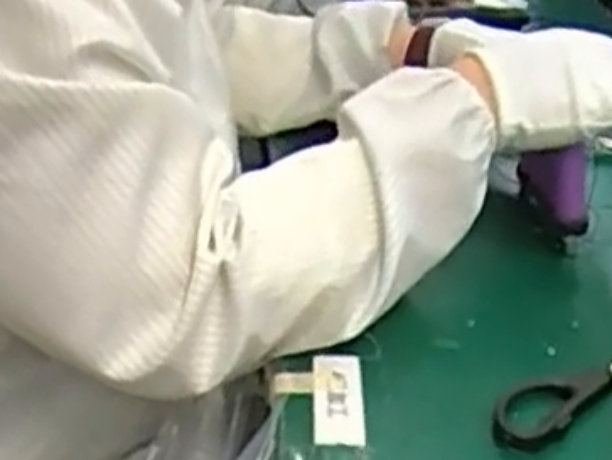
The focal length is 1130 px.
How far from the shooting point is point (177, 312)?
0.600 m

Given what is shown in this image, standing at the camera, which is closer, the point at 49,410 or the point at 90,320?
the point at 90,320

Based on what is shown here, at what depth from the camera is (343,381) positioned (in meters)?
0.628

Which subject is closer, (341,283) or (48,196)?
(48,196)

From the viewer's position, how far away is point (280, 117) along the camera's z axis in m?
0.969

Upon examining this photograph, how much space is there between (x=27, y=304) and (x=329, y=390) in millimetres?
169

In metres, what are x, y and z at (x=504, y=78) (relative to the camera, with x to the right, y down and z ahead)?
(0.135, -0.103, 0.765)

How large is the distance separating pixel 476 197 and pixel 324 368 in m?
0.164

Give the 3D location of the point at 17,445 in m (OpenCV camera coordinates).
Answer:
(-0.180, 0.135, 0.704)

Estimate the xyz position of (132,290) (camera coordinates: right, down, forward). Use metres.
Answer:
(-0.090, 0.032, 0.589)

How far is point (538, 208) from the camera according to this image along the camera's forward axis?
861mm

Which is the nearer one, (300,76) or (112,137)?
(112,137)

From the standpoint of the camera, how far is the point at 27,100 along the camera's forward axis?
55.3 centimetres

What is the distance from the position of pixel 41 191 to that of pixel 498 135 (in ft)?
1.043

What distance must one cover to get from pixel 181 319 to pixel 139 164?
85mm

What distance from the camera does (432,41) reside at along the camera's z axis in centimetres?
95.2

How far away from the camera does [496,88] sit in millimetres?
758

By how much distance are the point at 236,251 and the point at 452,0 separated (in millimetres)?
835

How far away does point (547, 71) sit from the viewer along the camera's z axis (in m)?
0.766

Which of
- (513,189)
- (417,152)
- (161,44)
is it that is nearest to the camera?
(161,44)

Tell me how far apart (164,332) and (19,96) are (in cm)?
14.2

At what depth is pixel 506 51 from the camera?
0.822m

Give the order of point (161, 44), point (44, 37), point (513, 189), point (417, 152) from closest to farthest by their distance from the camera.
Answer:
1. point (44, 37)
2. point (161, 44)
3. point (417, 152)
4. point (513, 189)
